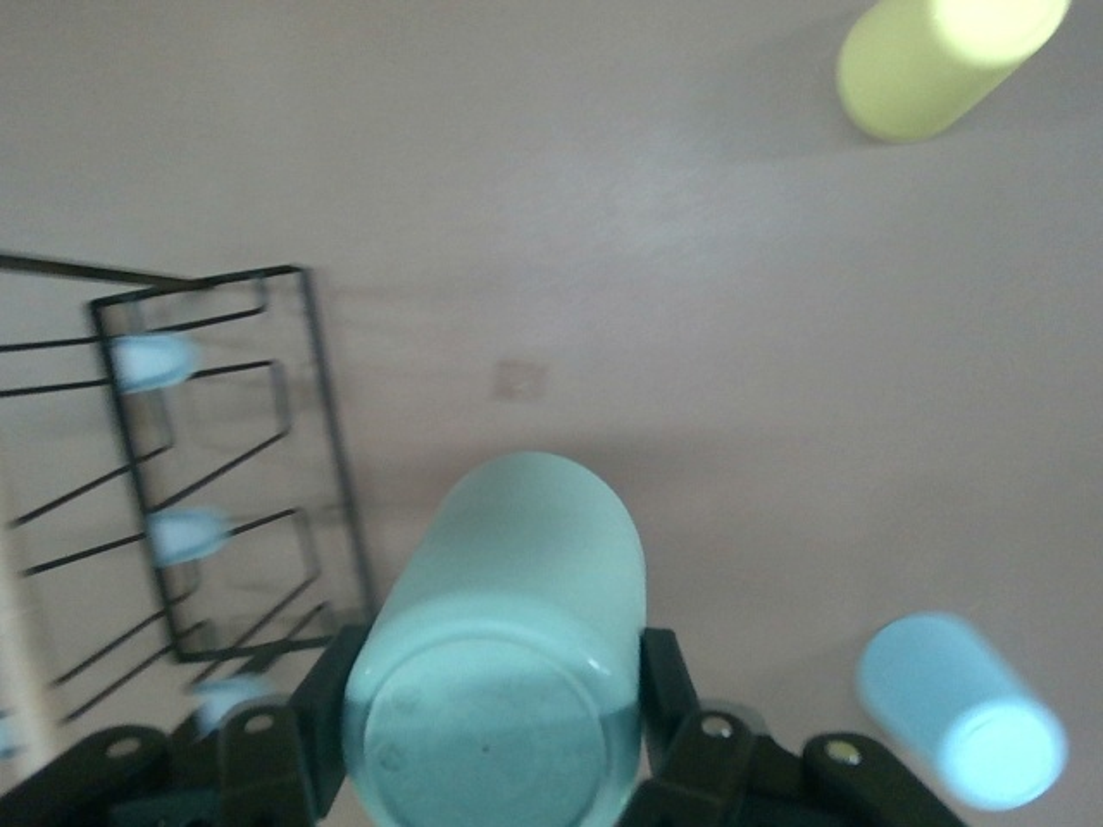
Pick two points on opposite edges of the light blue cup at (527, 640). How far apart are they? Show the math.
Real size ≈ 5.4 cm
Edges: (367, 640), (638, 640)
Size in pixels = 638 - 367 = 271 px
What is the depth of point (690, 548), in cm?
39.9
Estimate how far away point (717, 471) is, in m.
0.39
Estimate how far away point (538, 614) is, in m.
0.12
